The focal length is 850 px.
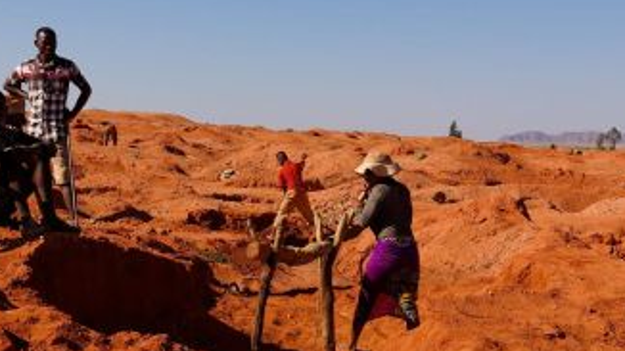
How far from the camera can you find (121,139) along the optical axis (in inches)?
1206

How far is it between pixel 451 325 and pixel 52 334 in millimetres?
3292

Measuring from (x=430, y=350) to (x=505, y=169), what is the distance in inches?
856

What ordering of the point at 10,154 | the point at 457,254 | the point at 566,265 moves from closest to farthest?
the point at 10,154, the point at 566,265, the point at 457,254

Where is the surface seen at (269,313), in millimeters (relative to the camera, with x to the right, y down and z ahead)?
(-442, 1415, 8701)

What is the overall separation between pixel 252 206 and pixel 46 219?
934 cm

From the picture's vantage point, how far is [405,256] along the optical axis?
6.76 m

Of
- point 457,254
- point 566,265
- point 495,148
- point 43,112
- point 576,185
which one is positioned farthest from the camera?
point 495,148

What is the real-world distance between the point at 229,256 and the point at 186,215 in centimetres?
289

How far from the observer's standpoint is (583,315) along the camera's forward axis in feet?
26.2

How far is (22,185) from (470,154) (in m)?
23.1

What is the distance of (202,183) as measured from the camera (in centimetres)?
2067

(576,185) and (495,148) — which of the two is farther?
(495,148)

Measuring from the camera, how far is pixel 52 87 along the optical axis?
773 centimetres

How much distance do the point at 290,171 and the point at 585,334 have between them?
604 cm

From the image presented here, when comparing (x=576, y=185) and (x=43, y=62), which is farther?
(x=576, y=185)

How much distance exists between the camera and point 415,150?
28.7 meters

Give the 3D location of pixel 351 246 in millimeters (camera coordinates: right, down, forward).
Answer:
(591, 1070, 12823)

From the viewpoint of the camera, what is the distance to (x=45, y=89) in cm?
773

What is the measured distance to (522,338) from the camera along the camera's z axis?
7251 millimetres

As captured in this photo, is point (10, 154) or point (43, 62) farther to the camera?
point (43, 62)

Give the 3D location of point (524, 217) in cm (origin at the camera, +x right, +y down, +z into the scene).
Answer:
(314, 63, 1267)

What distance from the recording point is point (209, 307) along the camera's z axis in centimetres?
841
